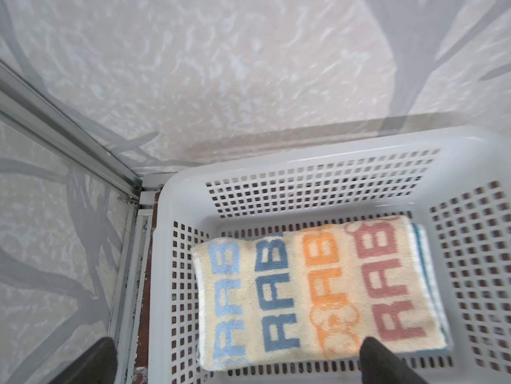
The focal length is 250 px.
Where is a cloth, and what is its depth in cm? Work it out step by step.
Location: (297, 294)
Edges: (199, 303), (427, 281)
Apparent size = √((427 - 199)² + (303 - 281)²) = 229 px
Real size ≈ 24.3 cm
Distance = focal length × real size / apparent size = 250 × 24.3 / 229 = 26.5 cm
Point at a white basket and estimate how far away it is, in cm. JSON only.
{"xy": [448, 176], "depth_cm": 26.8}
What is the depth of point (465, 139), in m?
0.24
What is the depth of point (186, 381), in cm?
24.9
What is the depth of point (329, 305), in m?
0.28
